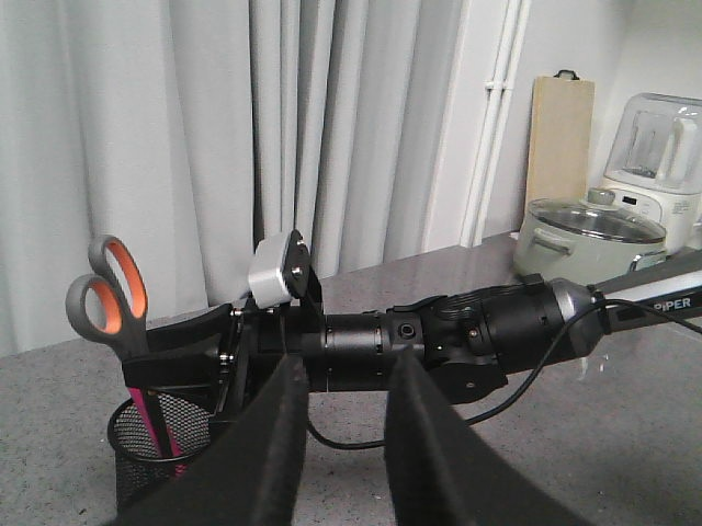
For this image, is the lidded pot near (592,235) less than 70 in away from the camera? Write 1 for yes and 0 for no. 1
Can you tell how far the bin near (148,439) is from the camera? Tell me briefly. The depth is 16 in.
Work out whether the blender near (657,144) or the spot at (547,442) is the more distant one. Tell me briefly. My answer is the blender near (657,144).
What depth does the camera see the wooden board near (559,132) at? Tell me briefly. Somewhere near 52 in.
